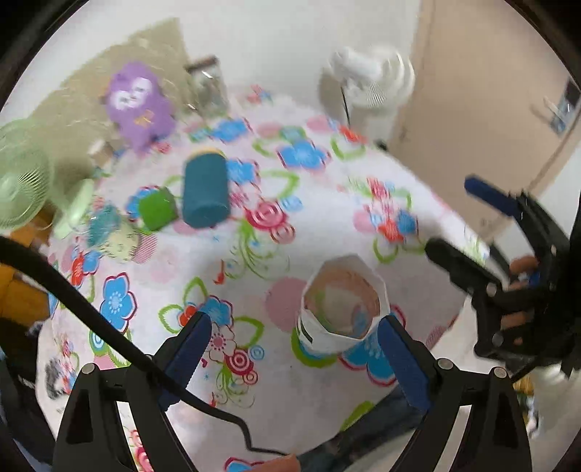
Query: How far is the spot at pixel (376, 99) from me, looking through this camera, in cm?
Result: 55.8 centimeters
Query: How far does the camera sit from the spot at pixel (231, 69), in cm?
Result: 45.4 centimeters
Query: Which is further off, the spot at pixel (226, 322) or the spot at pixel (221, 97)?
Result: the spot at pixel (221, 97)
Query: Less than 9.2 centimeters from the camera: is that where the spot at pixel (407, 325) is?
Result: no
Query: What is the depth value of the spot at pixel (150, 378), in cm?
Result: 6.0 centimeters
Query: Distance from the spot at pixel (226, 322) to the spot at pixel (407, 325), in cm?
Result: 20.4 centimeters
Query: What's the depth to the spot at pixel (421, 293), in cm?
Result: 23.5 centimeters
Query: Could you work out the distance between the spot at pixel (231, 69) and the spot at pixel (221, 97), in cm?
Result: 18.5 centimeters
